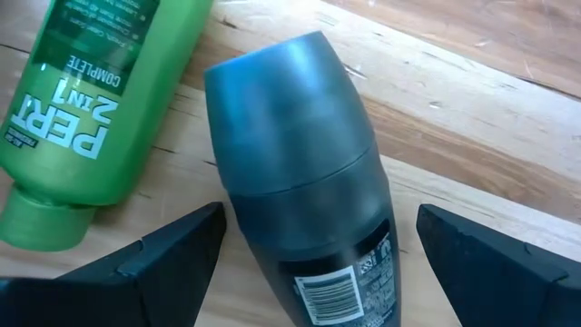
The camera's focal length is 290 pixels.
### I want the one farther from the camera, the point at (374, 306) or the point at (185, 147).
the point at (185, 147)

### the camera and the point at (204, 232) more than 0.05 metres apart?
yep

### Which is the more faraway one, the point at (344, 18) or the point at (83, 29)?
the point at (344, 18)

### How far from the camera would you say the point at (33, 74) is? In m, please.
0.083 metres

